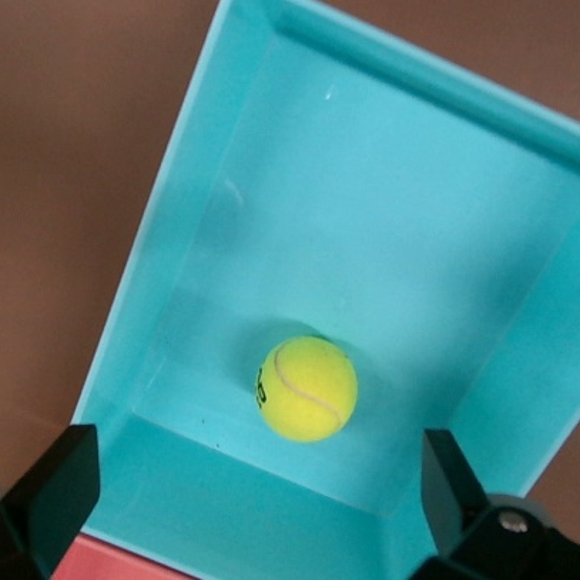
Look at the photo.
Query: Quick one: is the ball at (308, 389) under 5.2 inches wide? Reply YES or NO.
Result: YES
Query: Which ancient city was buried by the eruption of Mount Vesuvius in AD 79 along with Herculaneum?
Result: Pompeii was buried along with Herculaneum in that eruption.
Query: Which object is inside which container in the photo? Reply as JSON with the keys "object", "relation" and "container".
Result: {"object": "tennis ball", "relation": "in", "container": "blue bin"}
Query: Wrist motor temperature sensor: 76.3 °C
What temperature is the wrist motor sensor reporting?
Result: 76.3 °C
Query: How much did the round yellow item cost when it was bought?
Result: The photo can't tell us what it cost.
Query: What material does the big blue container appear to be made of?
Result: It appears to be made of smooth plastic.
